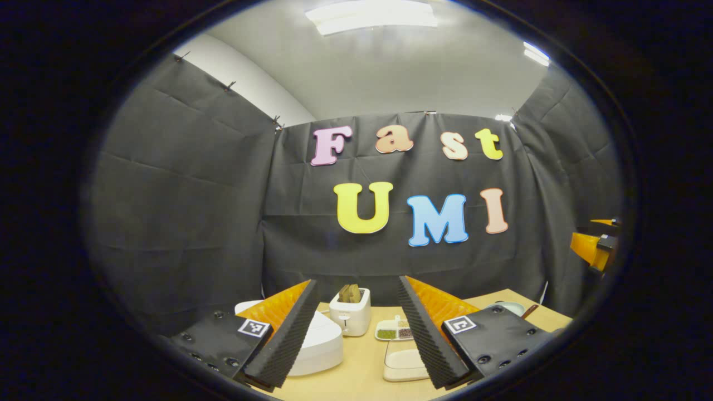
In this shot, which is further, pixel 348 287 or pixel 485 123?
pixel 485 123

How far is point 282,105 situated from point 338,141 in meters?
1.913

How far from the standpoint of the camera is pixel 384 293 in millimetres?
875

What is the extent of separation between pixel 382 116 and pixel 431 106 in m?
1.807

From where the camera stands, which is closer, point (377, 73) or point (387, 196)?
point (387, 196)

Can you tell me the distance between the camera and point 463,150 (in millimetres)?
983

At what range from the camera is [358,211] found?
102.3 centimetres

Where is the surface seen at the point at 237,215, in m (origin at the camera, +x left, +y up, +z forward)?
(0.746, -0.083, 0.921)

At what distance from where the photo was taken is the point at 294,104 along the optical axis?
2.496 meters

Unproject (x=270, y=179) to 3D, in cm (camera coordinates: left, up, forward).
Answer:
(65.4, 20.3, 121.5)

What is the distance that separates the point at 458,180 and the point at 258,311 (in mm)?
1121

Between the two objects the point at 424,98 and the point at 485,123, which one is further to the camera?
the point at 424,98

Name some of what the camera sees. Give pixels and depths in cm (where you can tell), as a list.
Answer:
- cream rectangular tray [402, 365]
- white rice cooker [320, 342]
- white toaster [349, 313]: 51.8 cm

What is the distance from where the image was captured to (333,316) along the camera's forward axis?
1.749 feet

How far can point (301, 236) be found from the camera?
103.6cm

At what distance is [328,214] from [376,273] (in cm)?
47.3

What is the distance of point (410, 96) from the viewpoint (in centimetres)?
217.6

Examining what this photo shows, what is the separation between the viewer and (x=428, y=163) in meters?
1.004
